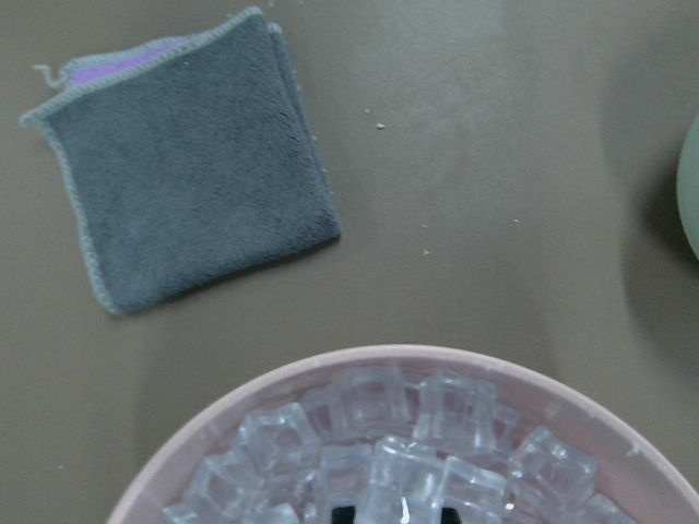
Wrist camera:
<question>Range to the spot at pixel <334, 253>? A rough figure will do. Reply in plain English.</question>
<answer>Estimated at 255 millimeters.</answer>
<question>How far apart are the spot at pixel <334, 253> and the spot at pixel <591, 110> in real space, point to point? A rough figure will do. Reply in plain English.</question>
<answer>Around 149 millimeters.</answer>
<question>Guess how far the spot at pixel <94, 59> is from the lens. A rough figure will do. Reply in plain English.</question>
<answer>Looks like 264 millimeters.</answer>
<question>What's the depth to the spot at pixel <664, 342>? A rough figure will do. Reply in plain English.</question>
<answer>Close to 241 millimeters.</answer>
